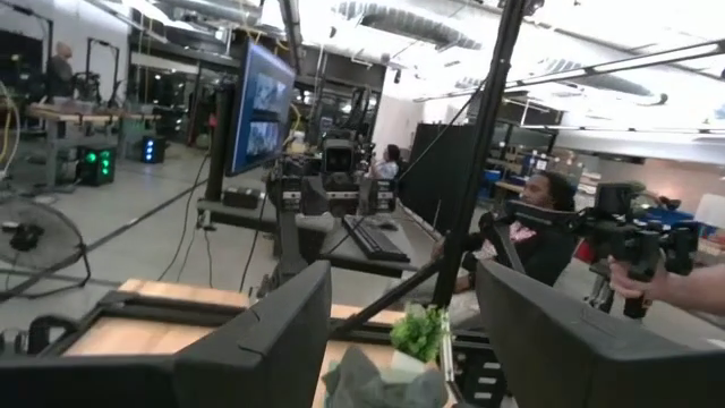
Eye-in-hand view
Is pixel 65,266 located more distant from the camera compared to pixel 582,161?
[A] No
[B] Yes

A

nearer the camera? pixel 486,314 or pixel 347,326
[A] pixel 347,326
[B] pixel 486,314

B

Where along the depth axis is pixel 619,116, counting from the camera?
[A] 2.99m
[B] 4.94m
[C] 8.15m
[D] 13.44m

B

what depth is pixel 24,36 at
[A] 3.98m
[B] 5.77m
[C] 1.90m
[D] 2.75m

A

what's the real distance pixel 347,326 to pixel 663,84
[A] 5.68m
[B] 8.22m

A

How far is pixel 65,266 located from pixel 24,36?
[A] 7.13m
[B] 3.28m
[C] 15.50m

B

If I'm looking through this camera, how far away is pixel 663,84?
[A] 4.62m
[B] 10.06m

A

